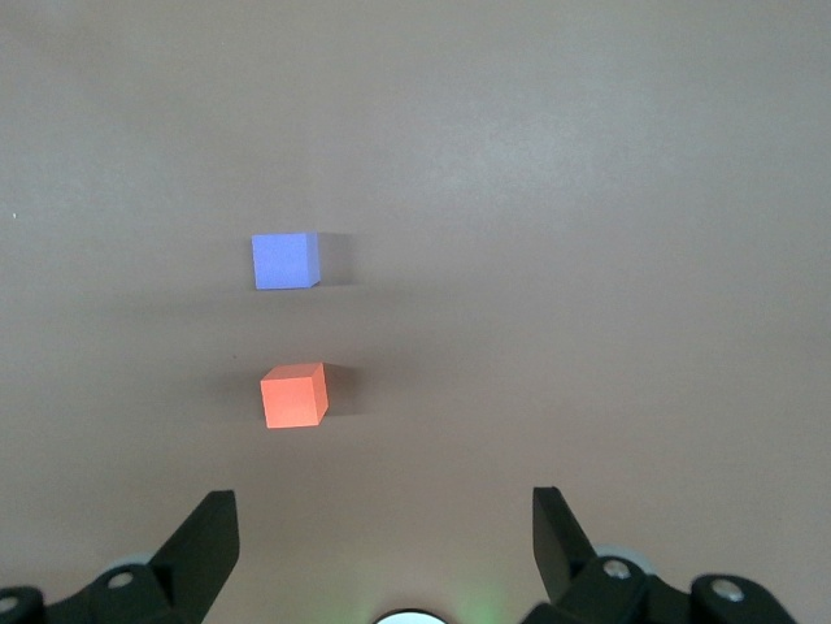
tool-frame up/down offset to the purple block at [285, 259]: 7.4 centimetres up
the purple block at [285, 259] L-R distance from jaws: 13.4 centimetres left
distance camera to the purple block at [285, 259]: 55.8 centimetres
